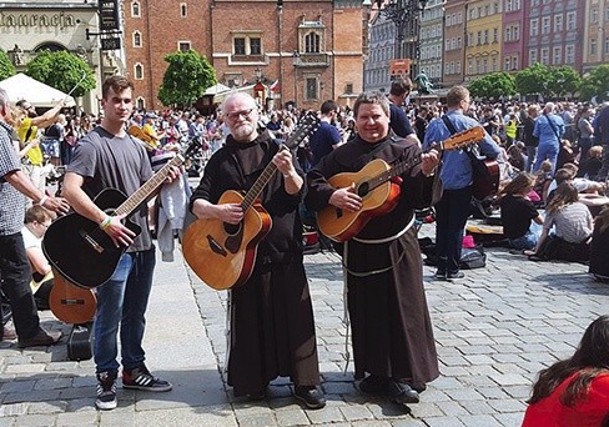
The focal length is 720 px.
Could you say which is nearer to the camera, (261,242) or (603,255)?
(261,242)

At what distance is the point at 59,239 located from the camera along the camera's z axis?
447cm

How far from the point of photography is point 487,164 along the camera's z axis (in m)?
7.48

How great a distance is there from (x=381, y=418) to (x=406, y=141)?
1.79 m

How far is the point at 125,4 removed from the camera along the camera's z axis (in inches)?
2555

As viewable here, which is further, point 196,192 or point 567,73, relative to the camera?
point 567,73

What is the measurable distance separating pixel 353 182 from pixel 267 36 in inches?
2583

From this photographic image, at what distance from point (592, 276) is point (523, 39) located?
2996 inches

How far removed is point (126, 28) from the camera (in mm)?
65271

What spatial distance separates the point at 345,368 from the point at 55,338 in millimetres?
2459

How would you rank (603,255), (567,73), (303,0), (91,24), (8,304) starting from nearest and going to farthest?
(8,304) < (603,255) < (91,24) < (567,73) < (303,0)

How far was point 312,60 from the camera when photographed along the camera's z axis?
6921 cm

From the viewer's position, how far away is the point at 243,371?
4.60 meters

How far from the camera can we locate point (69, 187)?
4.24m

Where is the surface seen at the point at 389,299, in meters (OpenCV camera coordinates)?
(0.55, 0.55, 4.65)

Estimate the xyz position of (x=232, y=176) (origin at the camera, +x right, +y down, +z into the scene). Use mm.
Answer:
(-453, -232, 4502)

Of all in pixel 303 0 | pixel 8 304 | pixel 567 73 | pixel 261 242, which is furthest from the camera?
pixel 303 0

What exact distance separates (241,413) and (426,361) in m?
1.24

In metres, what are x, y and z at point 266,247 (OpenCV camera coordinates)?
(-0.24, 0.22, 4.52)

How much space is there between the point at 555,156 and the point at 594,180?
1644mm

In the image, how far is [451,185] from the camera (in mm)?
7999

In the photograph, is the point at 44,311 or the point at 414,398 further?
the point at 44,311

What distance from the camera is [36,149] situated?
10572 mm
